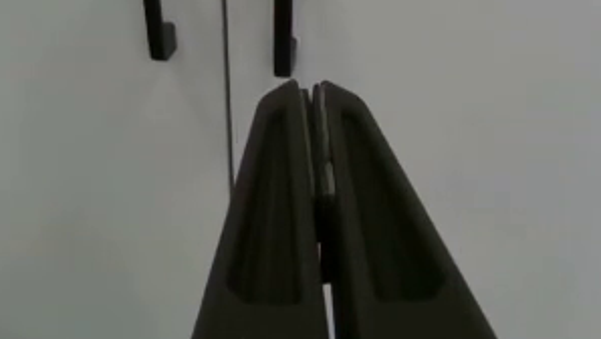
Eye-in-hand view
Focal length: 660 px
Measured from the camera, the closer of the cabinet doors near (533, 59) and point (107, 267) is the cabinet doors near (533, 59).
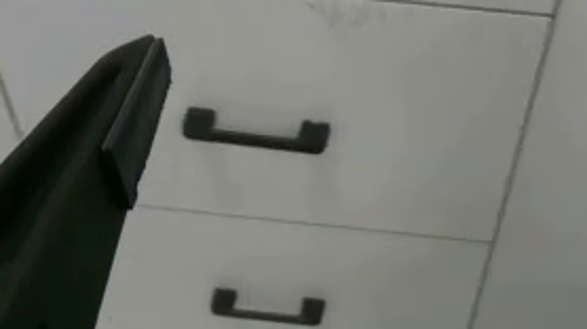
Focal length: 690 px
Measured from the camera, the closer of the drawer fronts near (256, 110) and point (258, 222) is the drawer fronts near (256, 110).
